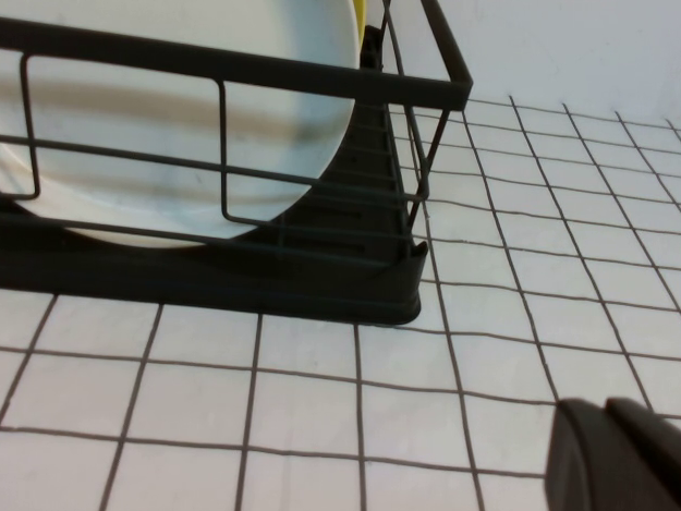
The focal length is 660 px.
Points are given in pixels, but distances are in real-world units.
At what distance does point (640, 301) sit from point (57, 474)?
13.46 inches

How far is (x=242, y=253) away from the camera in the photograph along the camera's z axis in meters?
0.358

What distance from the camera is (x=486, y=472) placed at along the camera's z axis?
0.299m

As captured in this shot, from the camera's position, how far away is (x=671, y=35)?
0.576 meters

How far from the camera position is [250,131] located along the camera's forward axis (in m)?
0.342

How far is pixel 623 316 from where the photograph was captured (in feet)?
1.319

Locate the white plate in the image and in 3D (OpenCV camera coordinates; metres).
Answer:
(174,101), at (-0.085, -0.079, 0.337)

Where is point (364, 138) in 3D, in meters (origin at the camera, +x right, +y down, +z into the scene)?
(0.017, -0.084, 0.477)

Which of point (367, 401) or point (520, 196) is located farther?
point (520, 196)

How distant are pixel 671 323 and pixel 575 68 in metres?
0.282

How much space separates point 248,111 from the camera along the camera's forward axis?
0.338 metres

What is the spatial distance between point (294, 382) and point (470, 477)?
9.0 centimetres

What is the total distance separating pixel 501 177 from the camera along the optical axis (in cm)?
50.1

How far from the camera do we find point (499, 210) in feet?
1.520

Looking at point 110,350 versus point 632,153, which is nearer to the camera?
point 110,350

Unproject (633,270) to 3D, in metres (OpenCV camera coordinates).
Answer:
(0.193, 0.010, 0.440)

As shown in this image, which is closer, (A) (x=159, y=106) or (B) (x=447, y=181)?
(A) (x=159, y=106)

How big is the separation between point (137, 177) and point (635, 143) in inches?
17.05
